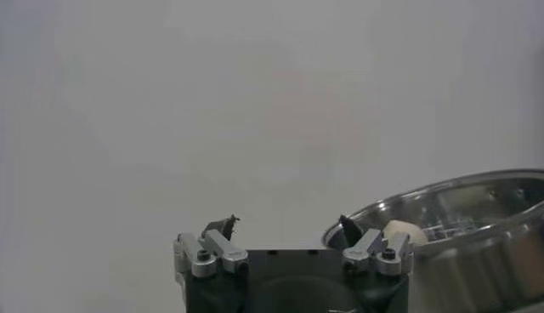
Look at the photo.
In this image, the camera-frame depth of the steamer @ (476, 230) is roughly 9.7 in.
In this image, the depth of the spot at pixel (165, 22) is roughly 24.3 in.
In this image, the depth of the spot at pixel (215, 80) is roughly 25.1 in.
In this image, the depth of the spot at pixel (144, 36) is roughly 24.0 in.
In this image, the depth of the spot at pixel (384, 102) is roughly 28.1 in.
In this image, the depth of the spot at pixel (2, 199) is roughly 22.1 in.
